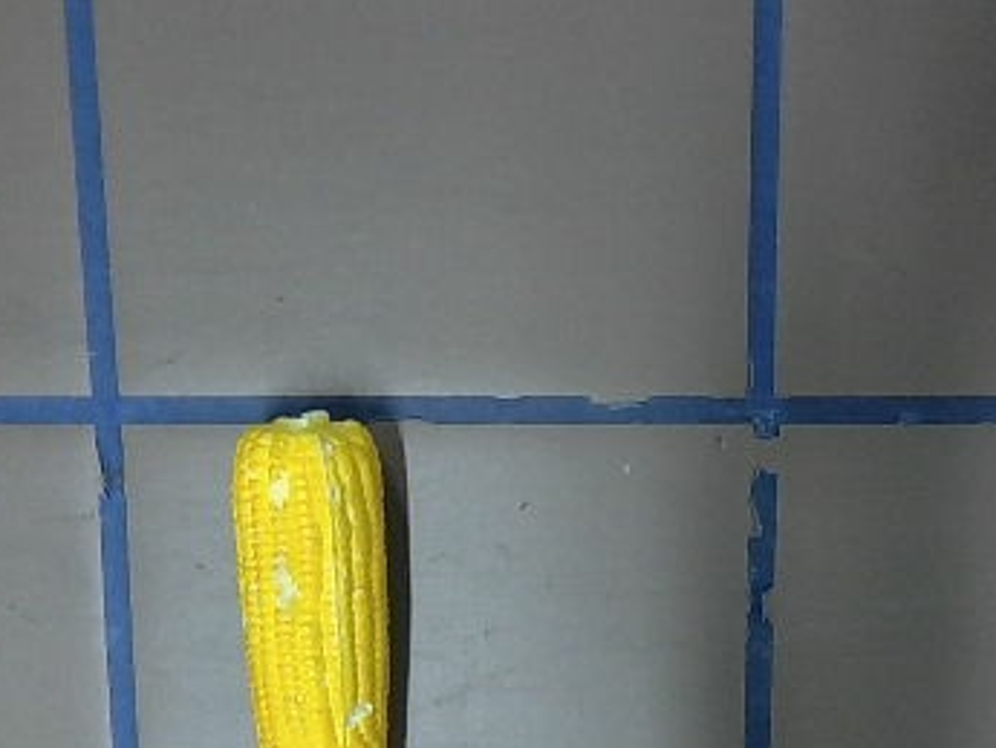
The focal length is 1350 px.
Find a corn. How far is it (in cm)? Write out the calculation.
Position in the image: (307, 475)
Endpoints: (250, 670), (389, 664)
Size in pixels = √((389 − 250)² + (670 − 664)²) = 139 px
Physical size ≈ 4.1 cm
Depth = focal length × physical size ÷ size in pixels = 1350 × 4.1 ÷ 139 = 39.8 cm
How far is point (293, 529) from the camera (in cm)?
39.1
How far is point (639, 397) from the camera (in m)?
0.419
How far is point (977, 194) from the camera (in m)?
0.404
